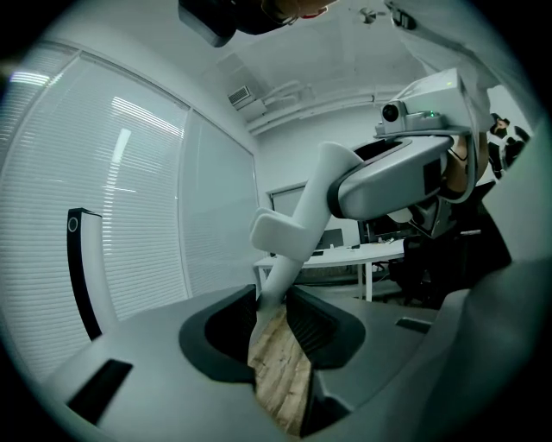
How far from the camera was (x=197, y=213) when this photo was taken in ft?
3.100

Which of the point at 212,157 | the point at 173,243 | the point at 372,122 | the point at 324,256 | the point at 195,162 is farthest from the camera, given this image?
the point at 372,122

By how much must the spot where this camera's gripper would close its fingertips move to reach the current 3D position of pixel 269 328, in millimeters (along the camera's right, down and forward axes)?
(-55, 1160, 1115)

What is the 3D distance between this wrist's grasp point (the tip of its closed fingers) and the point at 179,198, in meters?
0.996

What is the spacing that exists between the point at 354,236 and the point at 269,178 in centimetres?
161.5

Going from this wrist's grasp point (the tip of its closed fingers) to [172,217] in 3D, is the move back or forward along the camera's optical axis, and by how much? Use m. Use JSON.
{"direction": "forward", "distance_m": 0.631}

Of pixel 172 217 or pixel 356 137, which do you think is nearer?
pixel 172 217

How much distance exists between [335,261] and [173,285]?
4.250ft

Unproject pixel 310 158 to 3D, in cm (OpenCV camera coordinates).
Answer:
(57.5, -97.3, 185.6)

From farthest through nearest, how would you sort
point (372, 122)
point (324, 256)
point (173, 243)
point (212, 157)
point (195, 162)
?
point (372, 122)
point (324, 256)
point (212, 157)
point (195, 162)
point (173, 243)

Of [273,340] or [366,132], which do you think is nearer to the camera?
[273,340]

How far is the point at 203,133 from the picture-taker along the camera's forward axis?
1.065 m

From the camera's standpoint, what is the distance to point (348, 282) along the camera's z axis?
186.3 cm

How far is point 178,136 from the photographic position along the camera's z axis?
0.809 m

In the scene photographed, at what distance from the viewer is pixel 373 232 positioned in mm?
1364

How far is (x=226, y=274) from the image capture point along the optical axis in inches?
43.53

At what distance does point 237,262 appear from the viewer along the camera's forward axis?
127.3 centimetres

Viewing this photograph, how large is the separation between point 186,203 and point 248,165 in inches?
47.24

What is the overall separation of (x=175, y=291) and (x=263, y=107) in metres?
2.530

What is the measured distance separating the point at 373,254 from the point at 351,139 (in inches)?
66.38

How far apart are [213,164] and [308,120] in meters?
1.829

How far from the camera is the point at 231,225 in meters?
1.289

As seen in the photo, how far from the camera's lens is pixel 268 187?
6.932ft

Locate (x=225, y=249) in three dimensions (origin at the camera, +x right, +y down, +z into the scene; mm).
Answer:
(-447, 267, 1153)

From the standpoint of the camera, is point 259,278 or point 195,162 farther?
point 259,278

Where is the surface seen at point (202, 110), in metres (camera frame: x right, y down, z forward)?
(-0.758, -1.182, 1.025)

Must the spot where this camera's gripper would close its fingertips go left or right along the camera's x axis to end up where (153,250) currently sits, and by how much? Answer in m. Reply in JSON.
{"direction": "left", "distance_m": 0.713}
